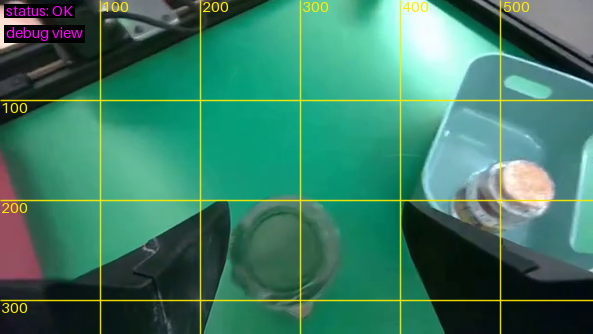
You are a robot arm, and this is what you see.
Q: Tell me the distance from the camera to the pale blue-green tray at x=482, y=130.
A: 0.271m.
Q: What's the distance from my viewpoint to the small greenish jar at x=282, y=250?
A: 0.120m.
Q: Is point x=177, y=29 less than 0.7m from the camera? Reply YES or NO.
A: YES.
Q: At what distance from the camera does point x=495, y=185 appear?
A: 0.192m.
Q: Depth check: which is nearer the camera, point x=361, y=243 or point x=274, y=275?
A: Point x=274, y=275.
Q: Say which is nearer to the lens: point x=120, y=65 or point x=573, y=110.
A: Point x=573, y=110.
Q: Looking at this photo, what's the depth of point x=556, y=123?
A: 0.244m.
